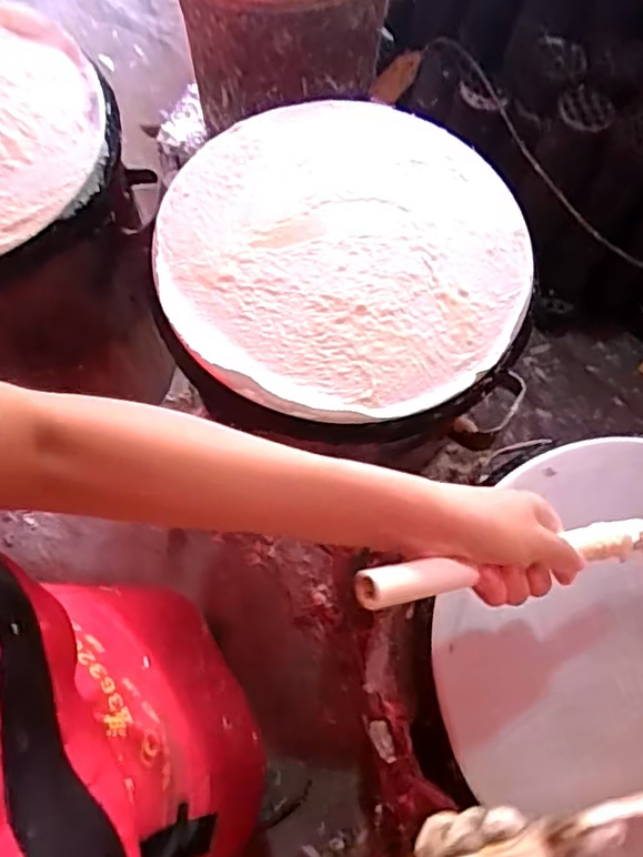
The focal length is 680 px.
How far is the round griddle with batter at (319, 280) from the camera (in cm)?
69.0
